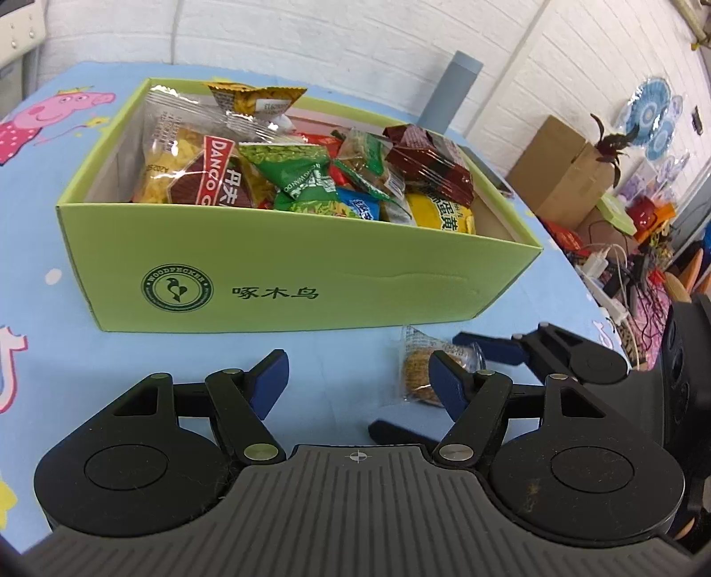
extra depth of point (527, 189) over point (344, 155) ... 24 in
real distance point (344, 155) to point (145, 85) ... 6 in
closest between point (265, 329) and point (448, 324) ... point (265, 329)
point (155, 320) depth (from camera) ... 6 in
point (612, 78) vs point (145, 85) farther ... point (612, 78)
